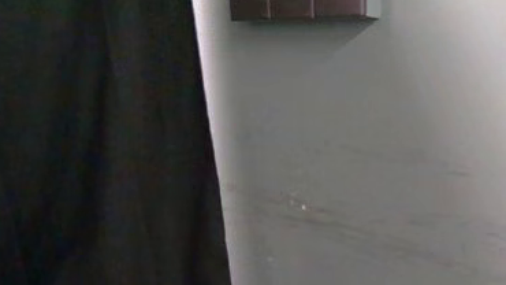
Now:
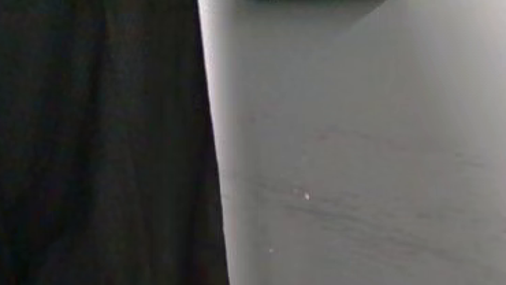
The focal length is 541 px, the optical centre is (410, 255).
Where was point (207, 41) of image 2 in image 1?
[204, 63]
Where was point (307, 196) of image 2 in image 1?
[303, 207]
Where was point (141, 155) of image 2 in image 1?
[146, 172]
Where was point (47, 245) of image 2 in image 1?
[59, 260]
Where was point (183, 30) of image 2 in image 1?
[183, 55]
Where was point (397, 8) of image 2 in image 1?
[383, 31]
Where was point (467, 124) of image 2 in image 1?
[450, 136]
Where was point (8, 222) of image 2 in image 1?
[24, 240]
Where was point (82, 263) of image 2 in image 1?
[93, 276]
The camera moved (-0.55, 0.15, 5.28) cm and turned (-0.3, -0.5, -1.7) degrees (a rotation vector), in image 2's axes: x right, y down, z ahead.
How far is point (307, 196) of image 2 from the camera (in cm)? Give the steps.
In image 1: (303, 207)
Lens distortion: small
Corrected for the turn = (303, 207) rotated by (0.3, 0.5, 1.7) degrees = (309, 201)
Disparity in y = 201 − 196 = 5 px, too small to triangulate
Estimated depth ≈ 85.9 cm
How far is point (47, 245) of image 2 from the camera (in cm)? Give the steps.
In image 1: (59, 260)
Lens distortion: too large to triangulate
Estimated depth ≈ 80.6 cm
